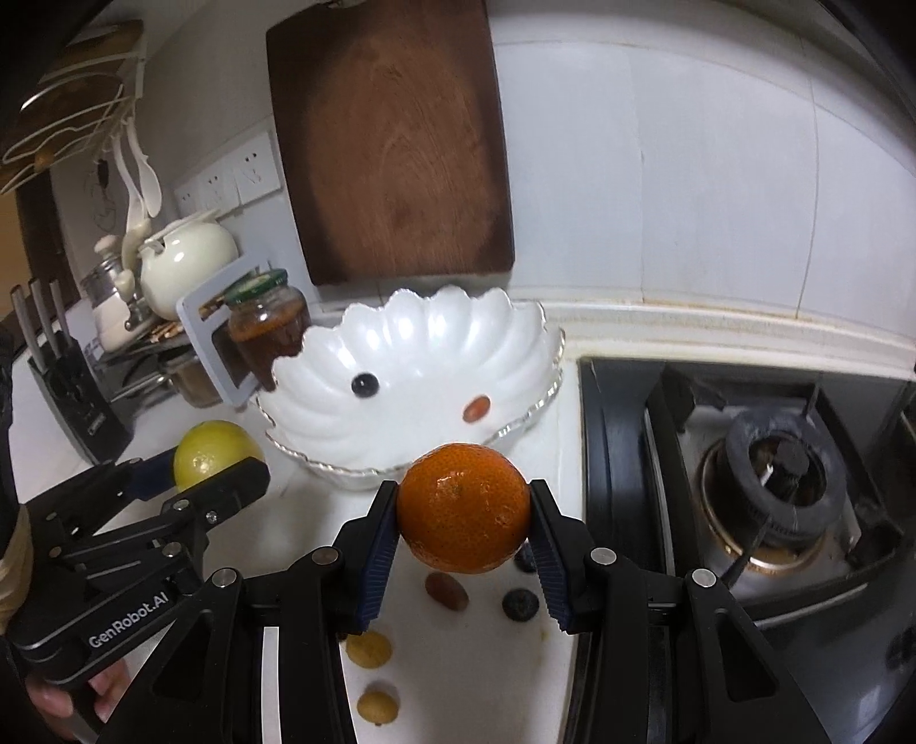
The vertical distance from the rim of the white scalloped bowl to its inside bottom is 6cm.
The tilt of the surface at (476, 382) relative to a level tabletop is 2 deg.
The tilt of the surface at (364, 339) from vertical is 40 deg.
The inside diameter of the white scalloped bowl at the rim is 27cm.
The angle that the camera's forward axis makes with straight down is 56 deg.
